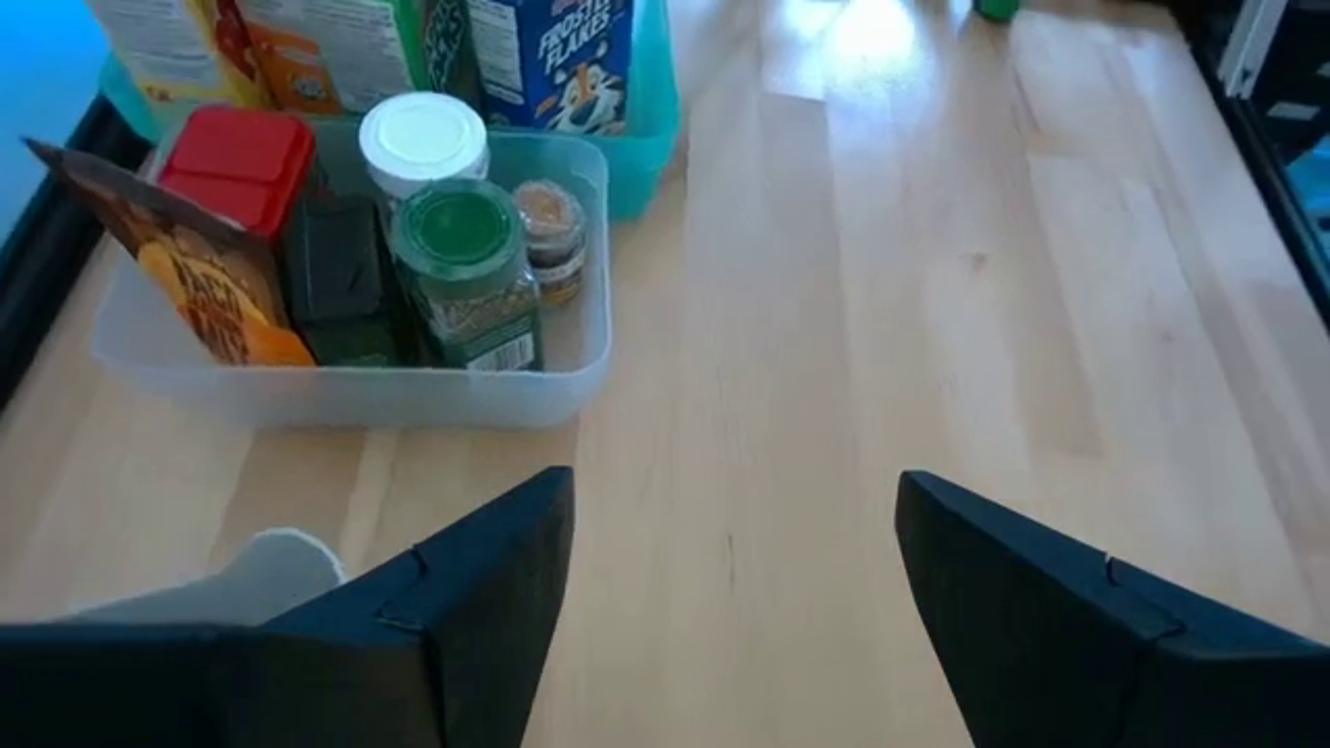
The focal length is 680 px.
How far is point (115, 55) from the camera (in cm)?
27.5
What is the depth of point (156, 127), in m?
0.297
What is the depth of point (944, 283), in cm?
39.7
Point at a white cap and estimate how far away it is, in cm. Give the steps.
Position in the image: (422, 131)
Edge pixels: (364, 156), (483, 125)
Size in the image = √((483 − 364)² + (156 − 125)²) = 123 px
True size ≈ 4.4 cm
Distance = focal length × true size ÷ size in the image = 680 × 4.4 ÷ 123 = 24.3 cm
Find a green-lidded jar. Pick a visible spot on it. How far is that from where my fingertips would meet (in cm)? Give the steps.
Where the fingertips would meet: pixel (733, 498), depth ≈ 11.0 cm
Green-lidded jar: pixel (460, 239), depth ≈ 22.7 cm
Ahead = object depth − fingertip depth = 22.7 − 11.0 = 11.7 cm
Right of the fingertips ≈ -8.1 cm
Down from the fingertips ≈ -6.7 cm
Total distance = √(ahead² + right² + down²) = √(11.7² + (-8.1)² + (-6.7)²) = 15.7 cm
